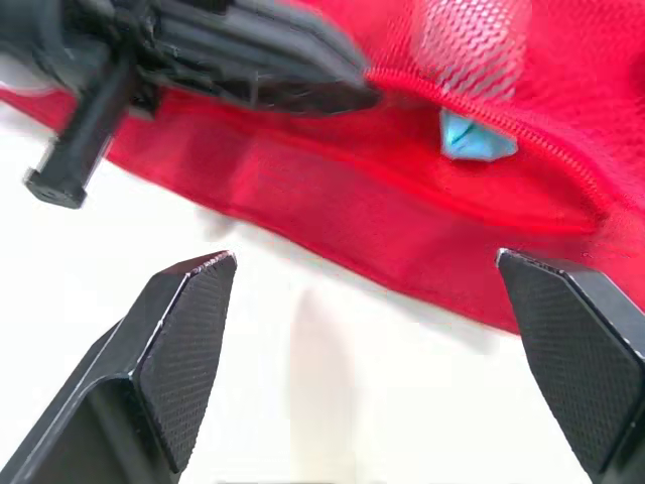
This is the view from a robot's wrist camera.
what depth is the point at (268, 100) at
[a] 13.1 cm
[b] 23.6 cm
a
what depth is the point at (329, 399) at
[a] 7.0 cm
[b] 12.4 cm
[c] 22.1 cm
b
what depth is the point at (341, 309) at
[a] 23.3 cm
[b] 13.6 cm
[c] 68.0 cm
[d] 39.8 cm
b
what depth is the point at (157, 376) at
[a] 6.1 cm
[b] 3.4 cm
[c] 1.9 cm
a
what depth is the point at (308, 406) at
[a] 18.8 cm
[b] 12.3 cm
b
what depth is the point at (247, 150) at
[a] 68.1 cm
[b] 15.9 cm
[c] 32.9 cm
b
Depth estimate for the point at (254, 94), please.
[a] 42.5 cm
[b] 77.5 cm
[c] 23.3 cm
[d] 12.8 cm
d
